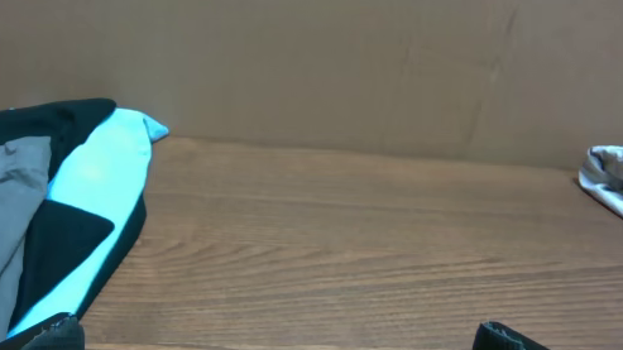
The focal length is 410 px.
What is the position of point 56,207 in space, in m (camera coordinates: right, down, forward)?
(-0.233, 0.030, 0.356)

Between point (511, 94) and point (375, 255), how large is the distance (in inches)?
15.72

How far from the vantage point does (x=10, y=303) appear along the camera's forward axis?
24.9 cm

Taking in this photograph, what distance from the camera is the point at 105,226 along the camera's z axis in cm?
35.8

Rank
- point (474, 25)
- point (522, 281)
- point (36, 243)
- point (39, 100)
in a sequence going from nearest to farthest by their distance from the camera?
point (36, 243)
point (522, 281)
point (39, 100)
point (474, 25)

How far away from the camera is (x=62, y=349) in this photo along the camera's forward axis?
82 mm

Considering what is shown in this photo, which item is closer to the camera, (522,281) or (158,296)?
(158,296)

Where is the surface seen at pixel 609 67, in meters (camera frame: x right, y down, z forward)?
(0.455, -0.164, 0.666)

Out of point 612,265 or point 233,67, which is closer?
point 612,265

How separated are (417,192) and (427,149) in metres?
0.145

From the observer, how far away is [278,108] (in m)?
0.607

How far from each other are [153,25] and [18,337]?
0.529 meters

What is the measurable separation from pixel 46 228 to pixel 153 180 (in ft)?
0.528

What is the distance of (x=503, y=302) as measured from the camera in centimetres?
38.7

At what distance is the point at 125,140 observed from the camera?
492 mm

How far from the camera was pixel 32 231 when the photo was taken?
12.42 inches

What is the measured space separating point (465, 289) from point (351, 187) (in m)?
0.199

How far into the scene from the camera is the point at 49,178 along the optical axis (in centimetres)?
40.3

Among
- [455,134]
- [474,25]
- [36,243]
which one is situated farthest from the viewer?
[455,134]

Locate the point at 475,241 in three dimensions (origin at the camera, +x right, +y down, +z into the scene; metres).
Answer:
(0.184, 0.076, 0.472)

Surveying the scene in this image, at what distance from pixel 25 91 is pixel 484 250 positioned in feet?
2.032

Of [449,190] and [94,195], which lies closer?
[94,195]

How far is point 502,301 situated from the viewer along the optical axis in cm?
38.9
